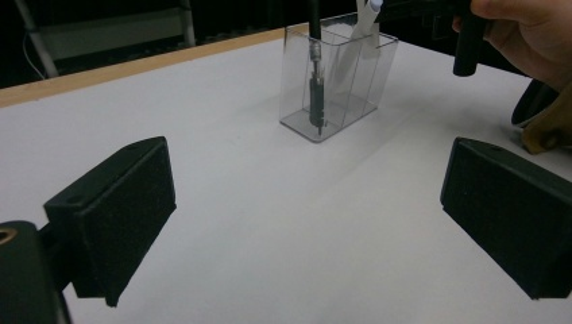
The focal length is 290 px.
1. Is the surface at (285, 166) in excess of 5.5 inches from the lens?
Yes.
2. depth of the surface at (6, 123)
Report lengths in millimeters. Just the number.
295
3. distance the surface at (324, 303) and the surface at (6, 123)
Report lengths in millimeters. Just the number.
352
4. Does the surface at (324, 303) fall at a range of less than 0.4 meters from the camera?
Yes.
